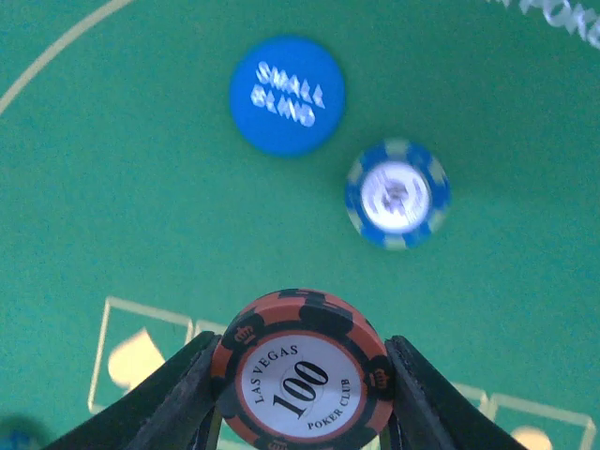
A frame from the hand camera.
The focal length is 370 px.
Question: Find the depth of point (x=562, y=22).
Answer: 14.4 centimetres.

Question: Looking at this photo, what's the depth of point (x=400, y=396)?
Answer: 7.2 centimetres.

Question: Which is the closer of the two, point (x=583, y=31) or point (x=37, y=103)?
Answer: Point (x=583, y=31).

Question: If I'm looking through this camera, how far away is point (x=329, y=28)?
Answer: 15.2 centimetres.

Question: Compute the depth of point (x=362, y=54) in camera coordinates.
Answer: 15.2 centimetres.

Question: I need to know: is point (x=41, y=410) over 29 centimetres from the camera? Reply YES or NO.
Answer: NO.

